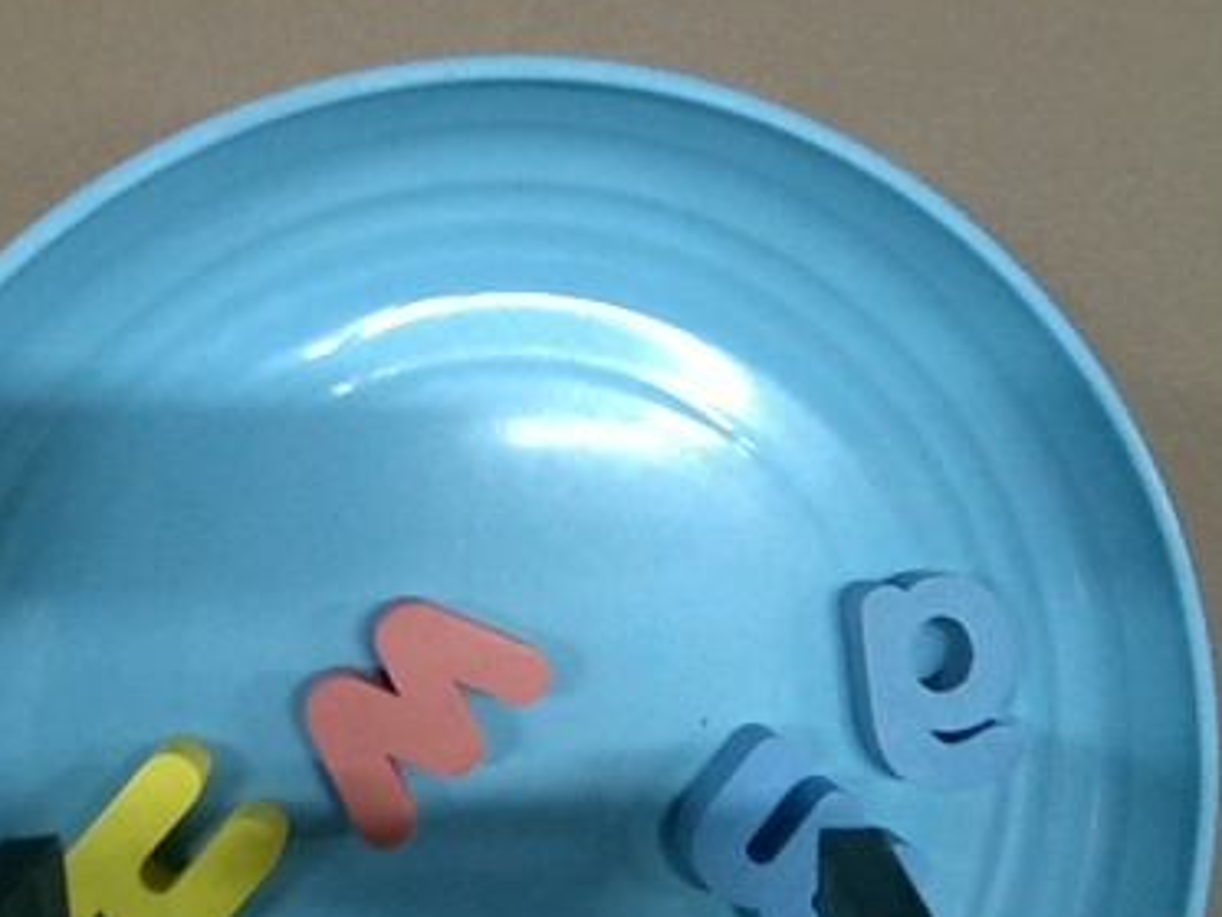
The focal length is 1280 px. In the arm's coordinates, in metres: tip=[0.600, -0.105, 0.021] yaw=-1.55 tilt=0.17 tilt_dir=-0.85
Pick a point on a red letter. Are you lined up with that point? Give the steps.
Red letter: pixel (422, 711)
Spot straight below the gripper: (433, 794)
Offset right in the image: about -0.003 m
Offset up in the image: about 0.015 m
Image right, in the arm's axes = (cos(yaw), sin(yaw)) = (cos(-1.55), sin(-1.55)) = (0.021, -1.000)
Image up, in the arm's axes = (-sin(yaw), cos(yaw)) = (1.000, 0.021)
Move = offset right * image right + offset up * image up = -0.003 * (0.021, -1.000) + 0.015 * (1.000, 0.021) = (0.015, 0.003) m
Goal = tip + move = (0.600, -0.105) + (0.015, 0.003) = (0.615, -0.102) m
Distance to move = sqrt(0.015^2 + 0.003^2) = 0.015 m
Lined up (within 0.02 m)? 0.015 < 0.02, so yes
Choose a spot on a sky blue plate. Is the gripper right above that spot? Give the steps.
Sky blue plate: pixel (461, 320)
Spot straight below the gripper: (433, 794)
Offset right in the image: about 0.004 m
Offset up in the image: about 0.070 m
Image right, in the arm's axes = (cos(yaw), sin(yaw)) = (cos(-1.55), sin(-1.55)) = (0.021, -1.000)
Image up, in the arm's axes = (-sin(yaw), cos(yaw)) = (1.000, 0.021)
Move = offset right * image right + offset up * image up = 0.004 * (0.021, -1.000) + 0.070 * (1.000, 0.021) = (0.070, -0.003) m
Goal = tip + move = (0.600, -0.105) + (0.070, -0.003) = (0.670, -0.108) m
Distance to move = sqrt(0.070^2 + (-0.003)^2) = 0.070 m
Lined up (within 0.02 m)? 0.070 >= 0.02, so no
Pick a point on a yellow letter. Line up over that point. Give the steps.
Yellow letter: pixel (162, 915)
Spot straight below the gripper: (433, 794)
Offset right in the image: about -0.038 m
Offset up in the image: about -0.012 m
Image right, in the arm's axes = (cos(yaw), sin(yaw)) = (cos(-1.55), sin(-1.55)) = (0.021, -1.000)
Image up, in the arm's axes = (-sin(yaw), cos(yaw)) = (1.000, 0.021)
Move = offset right * image right + offset up * image up = -0.038 * (0.021, -1.000) + (-0.012) * (1.000, 0.021) = (-0.013, 0.038) m
Goal = tip + move = (0.600, -0.105) + (-0.013, 0.038) = (0.587, -0.067) m
Distance to move = sqrt((-0.013)^2 + 0.038^2) = 0.040 m
Lined up already (within 0.02 m)? 0.040 >= 0.02, so no
